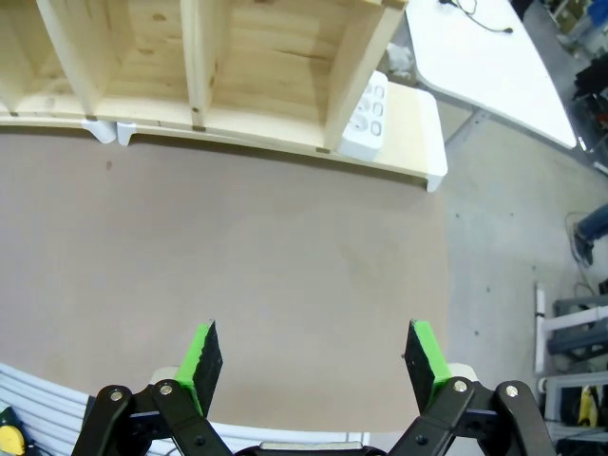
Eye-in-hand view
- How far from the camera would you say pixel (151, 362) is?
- 16.5 inches
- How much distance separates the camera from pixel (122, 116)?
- 17.8 inches
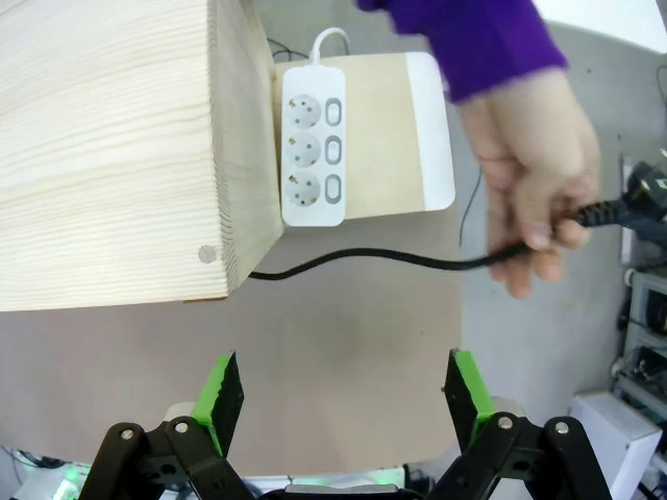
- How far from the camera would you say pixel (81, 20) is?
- 5.2 inches
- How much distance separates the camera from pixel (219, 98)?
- 6.2 inches
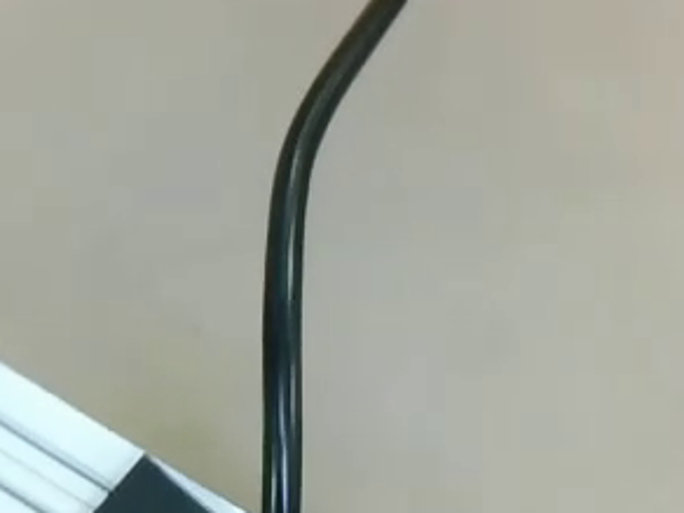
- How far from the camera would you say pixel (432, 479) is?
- 11.6 inches
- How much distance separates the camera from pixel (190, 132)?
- 11.6 inches
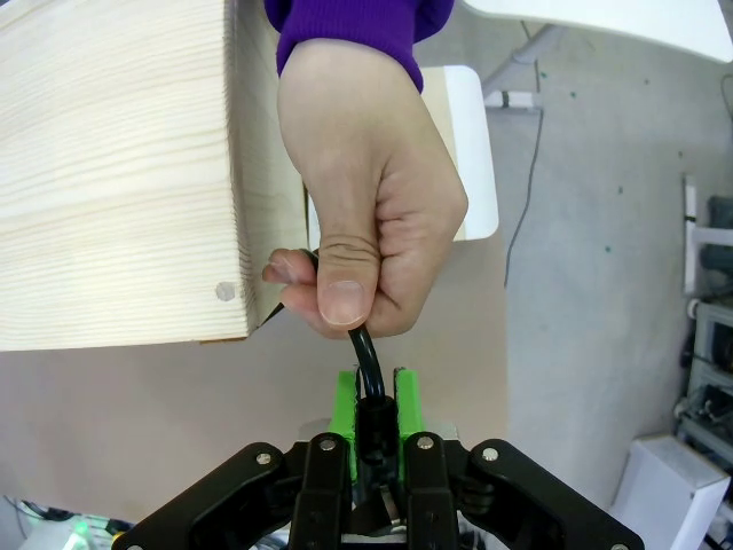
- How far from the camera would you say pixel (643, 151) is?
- 54.5 inches
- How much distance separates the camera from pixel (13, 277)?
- 6.0 inches
